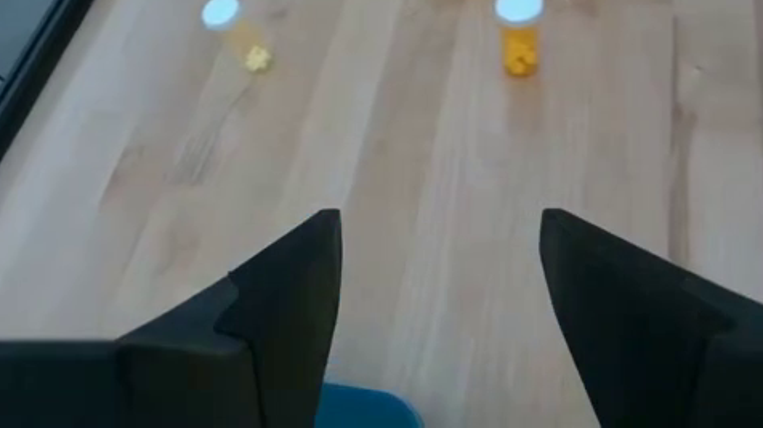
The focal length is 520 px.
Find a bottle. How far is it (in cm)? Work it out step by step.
Position in the image: (238, 29)
Opposite edges: (210, 0), (270, 63)
Span in pixels = sqrt((270 - 210)**2 + (63 - 0)**2) = 87 px
Actual span ~ 6.3 cm
Distance from the camera = focal length * actual span / span in pixels = 520 * 6.3 / 87 = 37.7 cm
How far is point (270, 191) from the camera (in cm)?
34.6
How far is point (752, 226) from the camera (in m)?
0.270
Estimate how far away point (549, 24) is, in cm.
35.4
